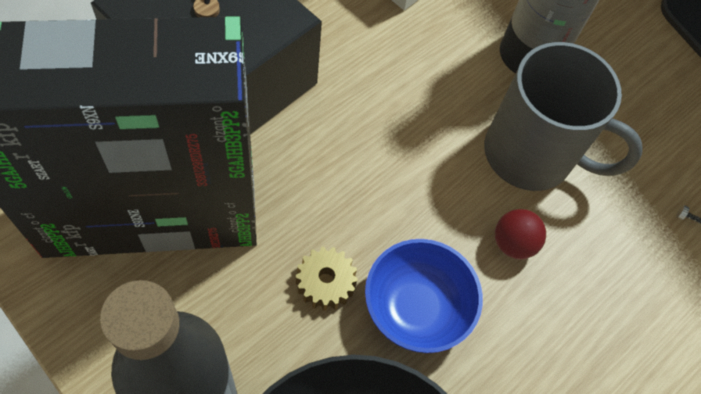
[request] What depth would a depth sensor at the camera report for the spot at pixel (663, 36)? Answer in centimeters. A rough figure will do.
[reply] 69 cm
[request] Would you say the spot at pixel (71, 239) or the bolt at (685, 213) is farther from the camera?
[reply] The bolt at (685, 213)
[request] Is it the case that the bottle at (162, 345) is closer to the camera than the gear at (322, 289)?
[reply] Yes
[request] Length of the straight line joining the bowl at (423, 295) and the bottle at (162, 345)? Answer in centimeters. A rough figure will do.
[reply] 29 cm
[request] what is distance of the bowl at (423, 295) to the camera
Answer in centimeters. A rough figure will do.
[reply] 55 cm
